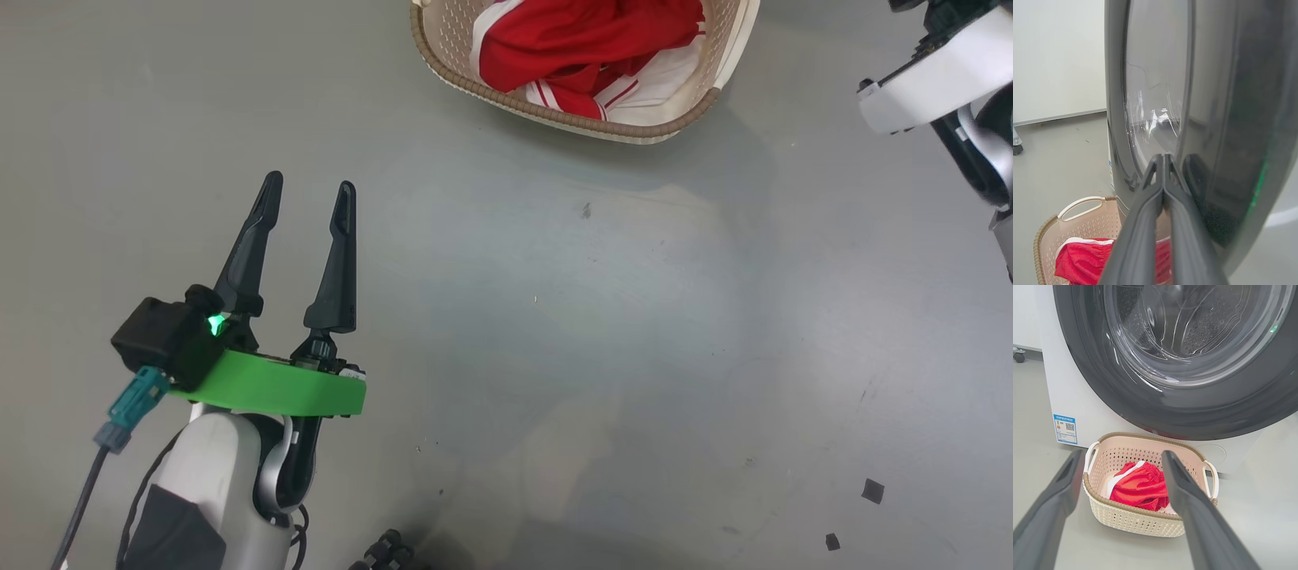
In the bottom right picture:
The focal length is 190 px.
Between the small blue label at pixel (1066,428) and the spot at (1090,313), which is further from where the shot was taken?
the small blue label at pixel (1066,428)

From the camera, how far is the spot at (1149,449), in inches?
about 20.1 in

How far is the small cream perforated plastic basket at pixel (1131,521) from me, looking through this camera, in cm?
about 37.8 cm

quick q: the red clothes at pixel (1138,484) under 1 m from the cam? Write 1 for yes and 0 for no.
1

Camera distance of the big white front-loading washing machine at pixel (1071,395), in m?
about 0.474 m

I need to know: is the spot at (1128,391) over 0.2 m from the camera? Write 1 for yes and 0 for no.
1

